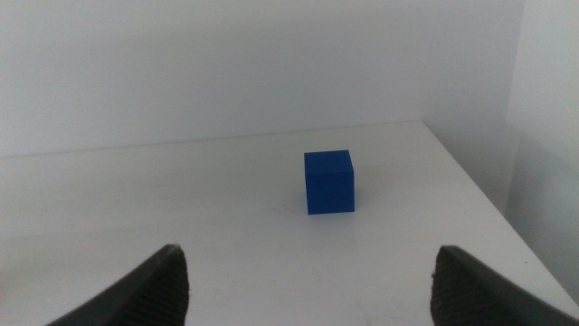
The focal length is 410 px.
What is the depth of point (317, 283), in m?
0.355
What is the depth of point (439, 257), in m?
0.113
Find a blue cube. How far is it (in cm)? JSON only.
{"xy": [328, 164], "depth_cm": 44.4}
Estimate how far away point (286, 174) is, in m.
0.544
